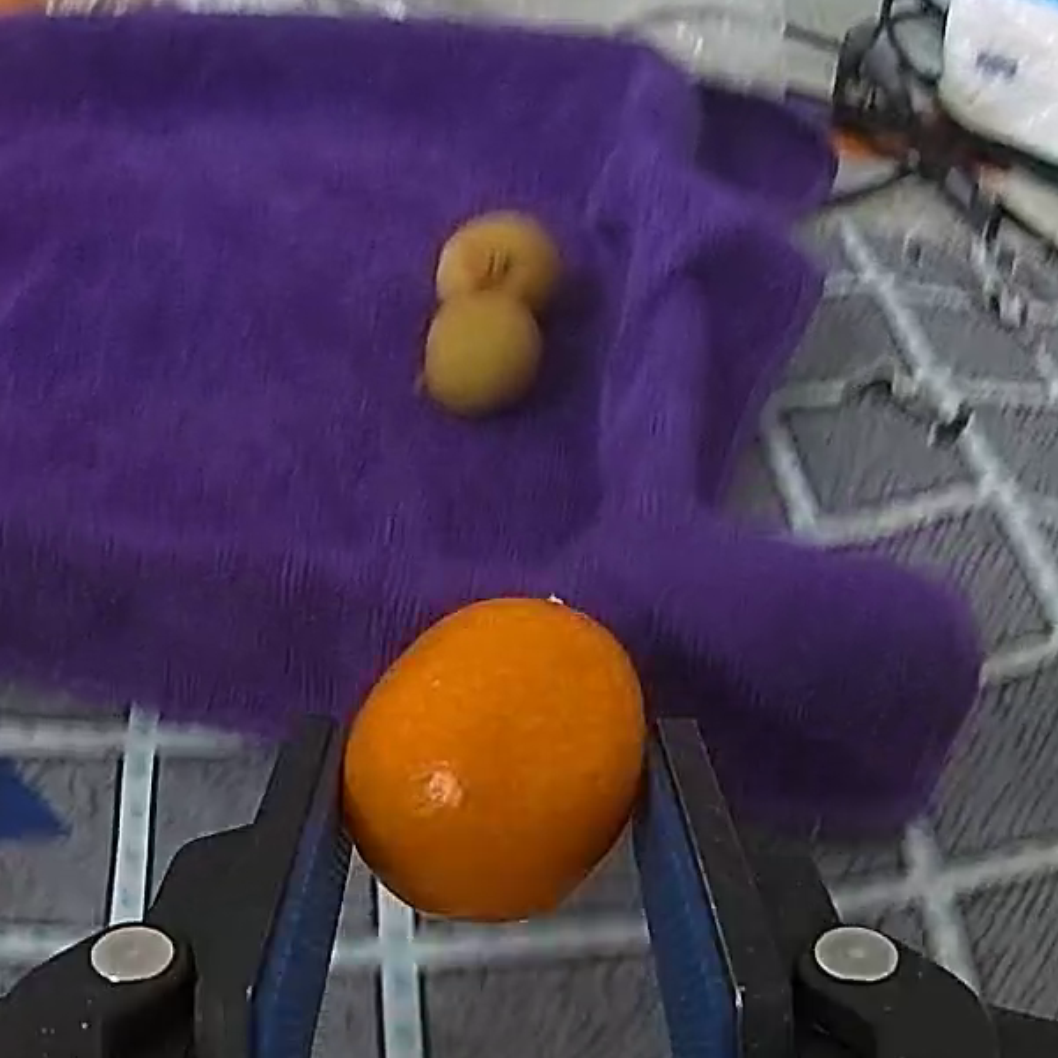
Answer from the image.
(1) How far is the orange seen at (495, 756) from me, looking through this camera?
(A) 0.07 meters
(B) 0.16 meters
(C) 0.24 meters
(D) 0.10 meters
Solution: (D)
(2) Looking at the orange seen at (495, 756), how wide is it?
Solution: 0.03 meters
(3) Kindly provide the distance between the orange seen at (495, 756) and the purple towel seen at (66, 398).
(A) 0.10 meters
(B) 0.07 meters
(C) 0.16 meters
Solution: (C)
